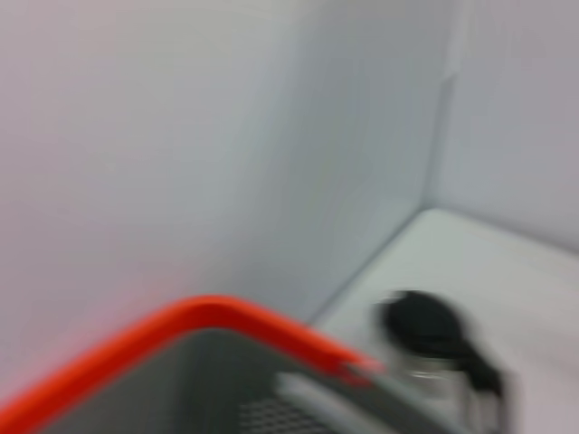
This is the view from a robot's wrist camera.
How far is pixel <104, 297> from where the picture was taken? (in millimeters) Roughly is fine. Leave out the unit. 359
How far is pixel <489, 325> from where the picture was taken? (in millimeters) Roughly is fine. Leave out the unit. 656
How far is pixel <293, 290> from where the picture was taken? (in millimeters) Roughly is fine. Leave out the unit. 589
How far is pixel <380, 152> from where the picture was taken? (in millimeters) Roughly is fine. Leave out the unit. 665
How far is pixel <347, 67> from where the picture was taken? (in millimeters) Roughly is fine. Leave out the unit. 533
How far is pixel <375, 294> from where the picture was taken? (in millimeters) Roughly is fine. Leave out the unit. 697
